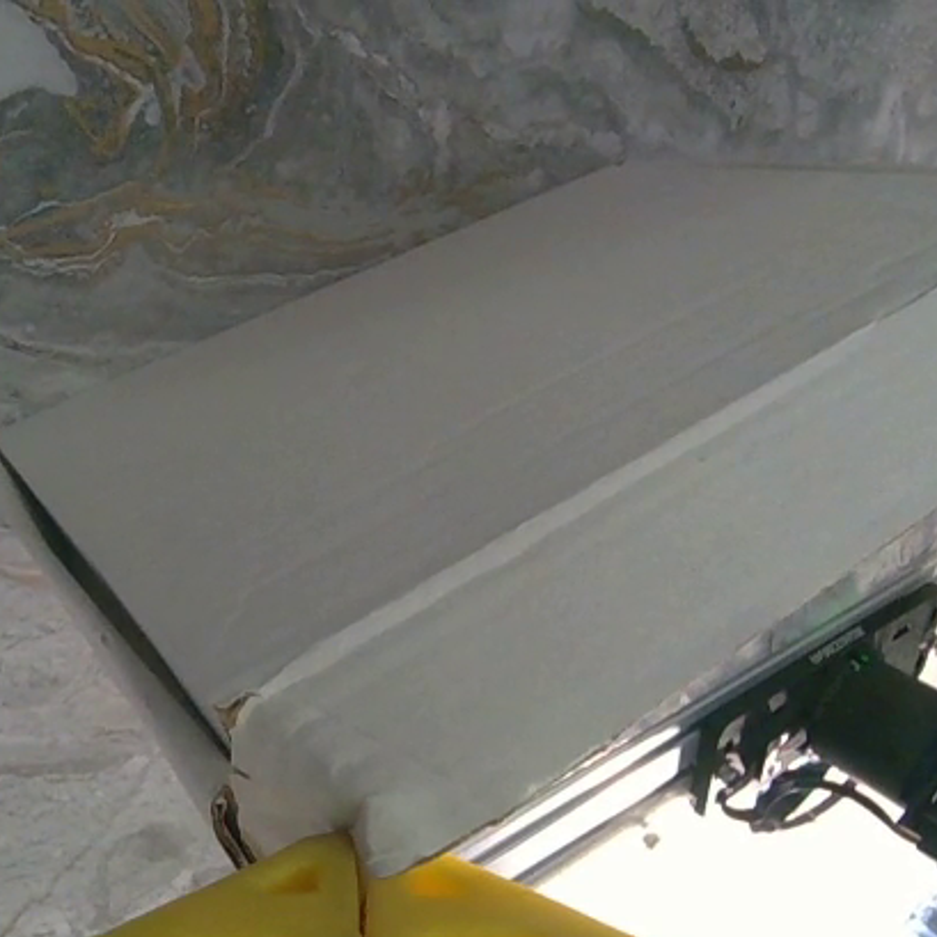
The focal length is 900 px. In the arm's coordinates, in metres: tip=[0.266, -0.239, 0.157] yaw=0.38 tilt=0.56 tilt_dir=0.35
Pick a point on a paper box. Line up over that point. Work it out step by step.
Paper box: at (516, 459)
Going straight down, the gripper lands at: (14, 464)
Offset right in the image ~ 0.040 m
Offset up in the image ~ 0.030 m
Image right, in the arm's axes = (cos(yaw), sin(yaw)) = (cos(0.38), sin(0.38)) = (0.929, 0.371)
Image up, in the arm's axes = (-sin(yaw), cos(yaw)) = (-0.371, 0.929)
Move = offset right * image right + offset up * image up = 0.040 * (0.929, 0.371) + 0.030 * (-0.371, 0.929) = (0.026, 0.043) m
Target = tip + move = (0.266, -0.239) + (0.026, 0.043) = (0.292, -0.196) m
Length of the move = sqrt(0.026**2 + 0.043**2) = 0.050 m
Lined up to begin with (within 0.02 m)? 0.050 >= 0.02, so no
